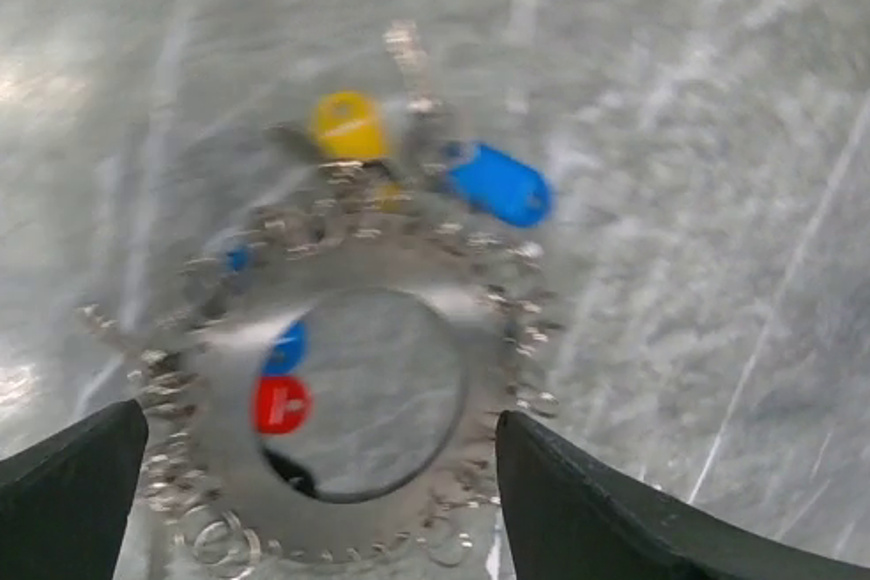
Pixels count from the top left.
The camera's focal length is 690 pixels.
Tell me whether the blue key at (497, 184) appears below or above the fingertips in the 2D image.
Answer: Above
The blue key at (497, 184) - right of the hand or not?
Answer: Yes
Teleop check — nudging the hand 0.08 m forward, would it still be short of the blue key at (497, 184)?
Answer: Yes
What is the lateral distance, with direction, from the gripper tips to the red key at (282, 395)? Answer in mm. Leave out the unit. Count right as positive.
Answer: -18
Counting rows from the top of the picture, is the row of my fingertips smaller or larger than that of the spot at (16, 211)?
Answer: Larger
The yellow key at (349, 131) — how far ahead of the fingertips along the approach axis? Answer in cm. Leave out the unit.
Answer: 12.5
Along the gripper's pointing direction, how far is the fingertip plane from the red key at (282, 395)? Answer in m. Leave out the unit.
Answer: 0.065
